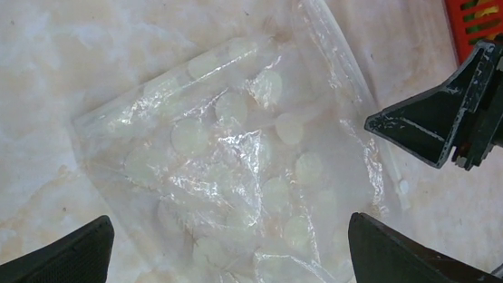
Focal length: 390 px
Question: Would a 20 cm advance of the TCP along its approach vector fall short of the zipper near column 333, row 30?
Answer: yep

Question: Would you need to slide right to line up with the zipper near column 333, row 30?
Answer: yep

